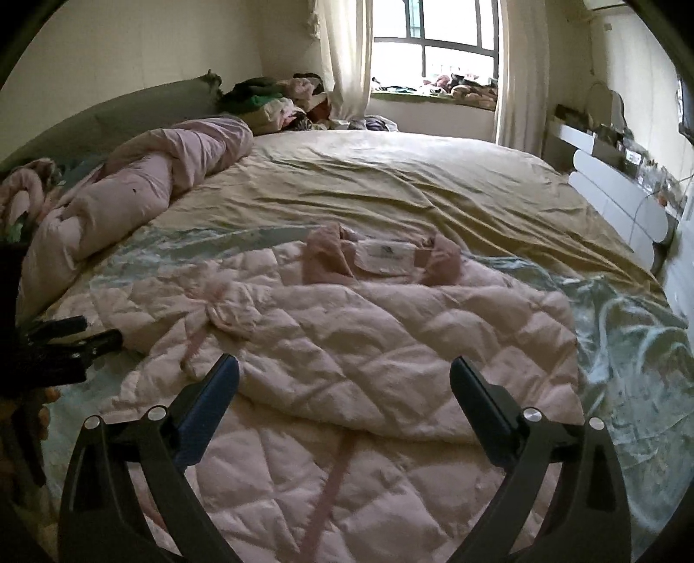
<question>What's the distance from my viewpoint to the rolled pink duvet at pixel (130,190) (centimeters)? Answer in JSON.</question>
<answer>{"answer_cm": 57}</answer>
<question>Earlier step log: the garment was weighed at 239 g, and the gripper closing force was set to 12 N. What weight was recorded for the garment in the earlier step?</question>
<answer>239 g.</answer>
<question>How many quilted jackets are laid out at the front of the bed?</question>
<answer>One jacket.</answer>
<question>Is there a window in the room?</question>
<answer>Yes, there is a window at the back of the room.</answer>
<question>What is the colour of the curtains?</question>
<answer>White or cream.</answer>
